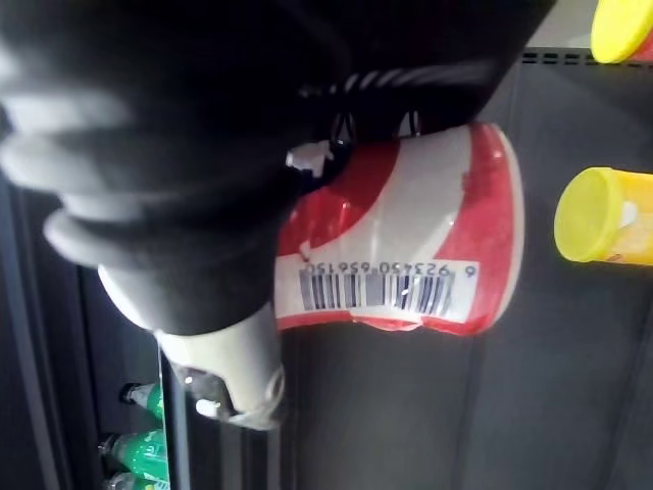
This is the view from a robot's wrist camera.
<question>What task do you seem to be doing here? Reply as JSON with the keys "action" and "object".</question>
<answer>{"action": "grasping or handling", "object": "red-and-white container with a barcode"}</answer>
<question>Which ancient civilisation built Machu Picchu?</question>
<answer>The Inca</answer>
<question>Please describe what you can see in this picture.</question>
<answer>A black and white gripper is at a red-and-white container with a barcode, with yellow-lidded containers to the right and green bottles at the lower left, all around a dark grey surface.</answer>
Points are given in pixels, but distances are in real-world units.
<question>So how far is the spot at pixel <647, 369> from the spot at pixel <564, 394>? Round it.</question>
<answer>10cm</answer>
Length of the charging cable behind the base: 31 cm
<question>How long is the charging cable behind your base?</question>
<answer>The charging cable is 31 cm long.</answer>
<question>What distance separates the red-and-white chips tub located at <408, 230> from the spot at pixel <87, 49>? Round it.</question>
<answer>7cm</answer>
<question>Which is closer to the camera if you compare the spot at pixel <564, 394> and the spot at pixel <429, 74>?</question>
<answer>The spot at pixel <429, 74></answer>
<question>What distance is the red-and-white chips tub located at <408, 230> from the camera at? Round it.</question>
<answer>8cm</answer>
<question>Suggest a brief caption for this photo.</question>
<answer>Robot gripper with a barcoded container</answer>
